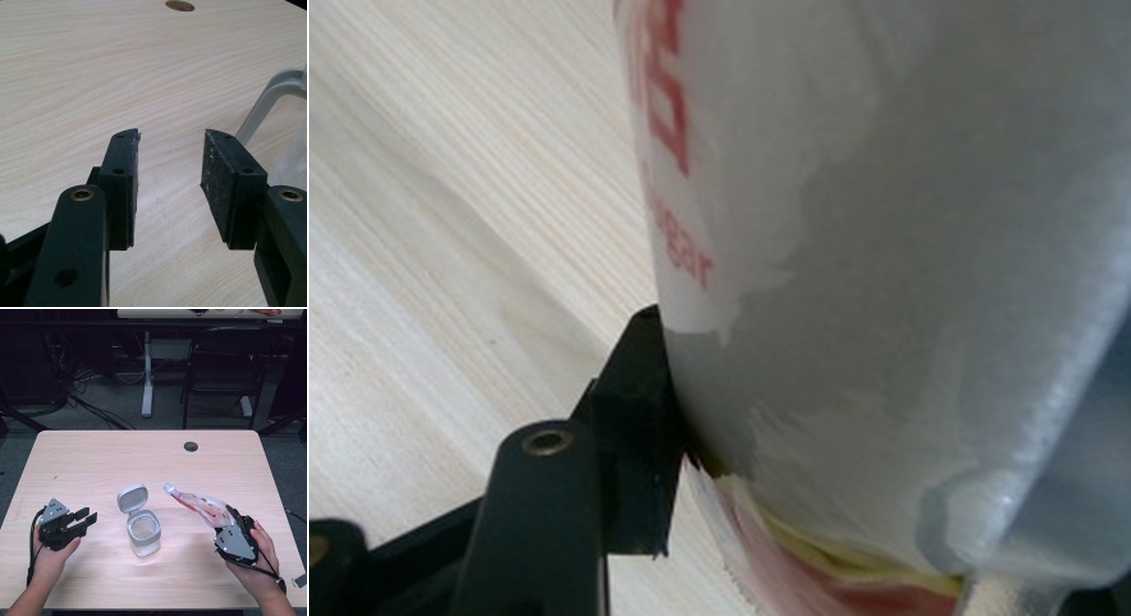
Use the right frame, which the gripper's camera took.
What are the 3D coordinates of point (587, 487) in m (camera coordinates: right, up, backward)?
(-0.015, -0.020, -0.064)

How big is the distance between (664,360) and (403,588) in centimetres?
4.2

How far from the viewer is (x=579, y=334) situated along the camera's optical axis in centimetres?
25.4

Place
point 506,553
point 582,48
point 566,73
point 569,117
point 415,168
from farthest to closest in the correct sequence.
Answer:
point 582,48
point 566,73
point 569,117
point 415,168
point 506,553

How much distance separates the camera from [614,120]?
39.0cm

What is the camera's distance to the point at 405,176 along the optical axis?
0.250 meters

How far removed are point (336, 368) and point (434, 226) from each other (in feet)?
0.259

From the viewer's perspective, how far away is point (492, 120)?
31.0 cm

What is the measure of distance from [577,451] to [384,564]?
0.074ft

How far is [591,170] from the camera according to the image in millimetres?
336

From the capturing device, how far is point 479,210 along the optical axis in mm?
264

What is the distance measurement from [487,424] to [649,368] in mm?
140

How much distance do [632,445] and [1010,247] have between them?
2.13 inches

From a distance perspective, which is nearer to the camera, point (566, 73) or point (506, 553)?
point (506, 553)

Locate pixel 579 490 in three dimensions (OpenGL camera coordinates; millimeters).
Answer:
(-15, -20, -64)

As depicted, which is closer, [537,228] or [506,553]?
[506,553]

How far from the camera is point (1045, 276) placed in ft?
0.133

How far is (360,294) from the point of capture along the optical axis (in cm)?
20.4

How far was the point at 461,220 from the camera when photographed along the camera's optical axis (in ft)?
0.828

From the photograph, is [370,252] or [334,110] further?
[334,110]

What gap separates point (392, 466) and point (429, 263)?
0.085 m

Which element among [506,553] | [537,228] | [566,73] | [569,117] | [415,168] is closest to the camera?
[506,553]

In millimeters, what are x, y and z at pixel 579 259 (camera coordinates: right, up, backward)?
(-67, 23, -283)
